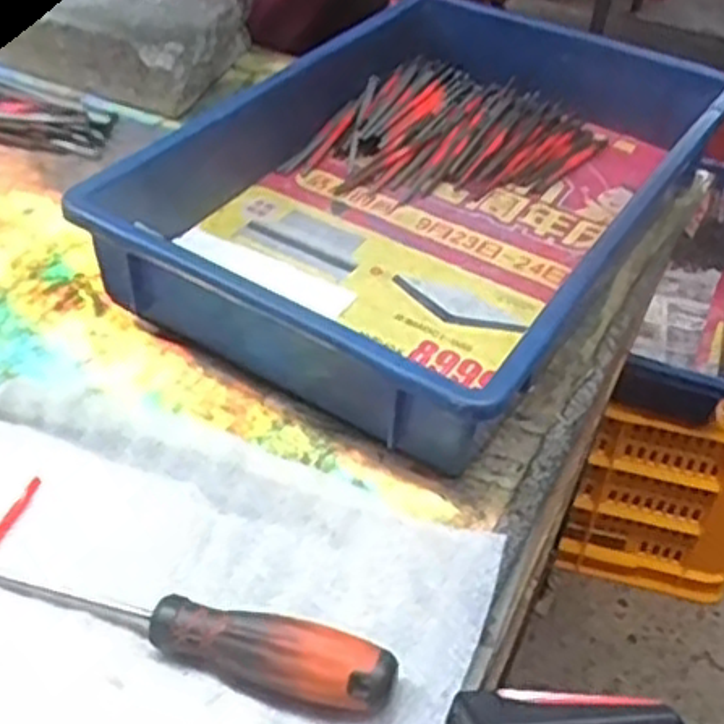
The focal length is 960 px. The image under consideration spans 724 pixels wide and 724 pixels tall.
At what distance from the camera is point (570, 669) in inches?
41.50

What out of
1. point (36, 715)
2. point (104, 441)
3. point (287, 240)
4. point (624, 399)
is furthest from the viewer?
point (624, 399)

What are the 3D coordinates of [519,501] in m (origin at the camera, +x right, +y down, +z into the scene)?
(0.080, 0.071, 0.492)

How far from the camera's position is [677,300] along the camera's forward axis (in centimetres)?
112.9

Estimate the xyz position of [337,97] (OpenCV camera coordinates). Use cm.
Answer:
(-1.9, -20.9, 75.5)

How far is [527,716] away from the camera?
0.976 ft

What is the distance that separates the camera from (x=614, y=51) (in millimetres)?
769

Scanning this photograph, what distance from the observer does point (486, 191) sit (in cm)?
71.7

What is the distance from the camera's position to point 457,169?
0.724 meters

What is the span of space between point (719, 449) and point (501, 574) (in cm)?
60.4

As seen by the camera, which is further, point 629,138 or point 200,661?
point 629,138

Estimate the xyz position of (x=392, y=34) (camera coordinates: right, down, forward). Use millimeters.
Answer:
(26, -274, 798)

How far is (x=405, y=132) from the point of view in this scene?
735mm

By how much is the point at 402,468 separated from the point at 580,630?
666mm

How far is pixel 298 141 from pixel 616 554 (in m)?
0.661

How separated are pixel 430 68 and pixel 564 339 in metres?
0.304

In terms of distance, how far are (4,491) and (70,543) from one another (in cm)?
4.8

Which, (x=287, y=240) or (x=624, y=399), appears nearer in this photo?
(x=287, y=240)

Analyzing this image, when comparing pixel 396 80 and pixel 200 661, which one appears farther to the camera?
pixel 396 80

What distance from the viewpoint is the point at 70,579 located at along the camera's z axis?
0.459 m

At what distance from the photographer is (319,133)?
0.745m

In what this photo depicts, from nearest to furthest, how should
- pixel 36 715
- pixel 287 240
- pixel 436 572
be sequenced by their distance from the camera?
pixel 36 715, pixel 436 572, pixel 287 240
